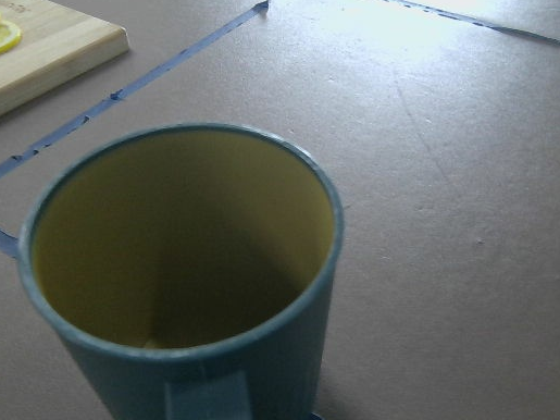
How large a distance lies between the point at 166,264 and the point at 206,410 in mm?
86

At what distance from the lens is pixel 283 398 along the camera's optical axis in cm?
14.1

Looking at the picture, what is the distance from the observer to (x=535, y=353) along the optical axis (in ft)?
0.681

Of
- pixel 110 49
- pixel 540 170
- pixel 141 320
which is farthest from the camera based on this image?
pixel 110 49

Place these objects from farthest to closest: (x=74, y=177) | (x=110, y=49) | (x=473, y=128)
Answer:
(x=110, y=49)
(x=473, y=128)
(x=74, y=177)

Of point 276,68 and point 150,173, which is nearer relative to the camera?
point 150,173

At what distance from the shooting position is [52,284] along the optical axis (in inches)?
5.31

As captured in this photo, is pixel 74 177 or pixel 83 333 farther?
pixel 74 177

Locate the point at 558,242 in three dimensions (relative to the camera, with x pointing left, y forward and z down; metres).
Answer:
(-0.143, 0.253, 0.016)

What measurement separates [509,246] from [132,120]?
237mm

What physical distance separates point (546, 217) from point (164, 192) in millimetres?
206

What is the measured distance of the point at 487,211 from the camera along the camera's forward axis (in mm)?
269

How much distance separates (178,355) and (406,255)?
165mm

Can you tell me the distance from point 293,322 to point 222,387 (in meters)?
0.021

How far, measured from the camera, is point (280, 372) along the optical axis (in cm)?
12.7

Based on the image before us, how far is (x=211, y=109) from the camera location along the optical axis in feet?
1.112

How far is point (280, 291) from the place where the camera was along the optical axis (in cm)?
19.2

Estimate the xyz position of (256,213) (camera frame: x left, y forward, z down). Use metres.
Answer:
(0.008, 0.177, 0.001)

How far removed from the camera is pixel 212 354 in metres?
0.107

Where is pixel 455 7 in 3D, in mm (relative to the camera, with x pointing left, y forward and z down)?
(-161, 464, -187)

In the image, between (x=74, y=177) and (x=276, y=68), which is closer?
(x=74, y=177)

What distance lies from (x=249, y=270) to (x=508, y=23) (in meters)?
0.375

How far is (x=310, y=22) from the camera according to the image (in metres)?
0.437
